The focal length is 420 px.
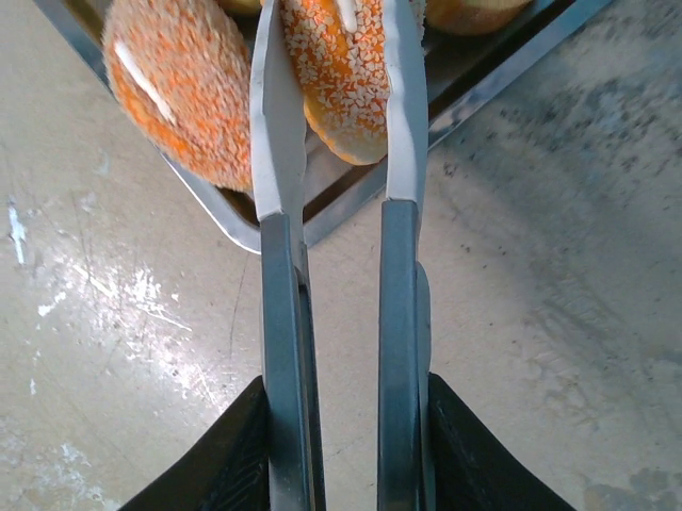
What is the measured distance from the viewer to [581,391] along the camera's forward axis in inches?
8.86

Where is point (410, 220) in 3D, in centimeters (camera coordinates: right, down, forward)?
(1.5, -0.7, 9.0)

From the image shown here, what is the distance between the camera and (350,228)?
0.225 m

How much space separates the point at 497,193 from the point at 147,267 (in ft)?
0.636

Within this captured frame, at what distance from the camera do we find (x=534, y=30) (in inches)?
8.41

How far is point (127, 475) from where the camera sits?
0.233m

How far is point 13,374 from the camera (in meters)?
0.233

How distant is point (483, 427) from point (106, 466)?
0.805 feet

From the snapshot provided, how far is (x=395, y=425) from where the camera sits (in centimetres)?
7.8

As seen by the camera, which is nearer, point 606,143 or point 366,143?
point 366,143

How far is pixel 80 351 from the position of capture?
23.1 cm

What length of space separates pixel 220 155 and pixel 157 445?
0.165 metres

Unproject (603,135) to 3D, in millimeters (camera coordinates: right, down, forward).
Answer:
(140, -62, 220)

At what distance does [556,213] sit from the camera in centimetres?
22.2

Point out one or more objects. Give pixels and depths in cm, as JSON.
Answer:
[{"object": "tray", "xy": [357, 200], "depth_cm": 21.6}, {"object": "seeded bun", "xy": [343, 91], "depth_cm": 12.8}]

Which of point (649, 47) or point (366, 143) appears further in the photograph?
point (649, 47)

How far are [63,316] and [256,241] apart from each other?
11.9 cm
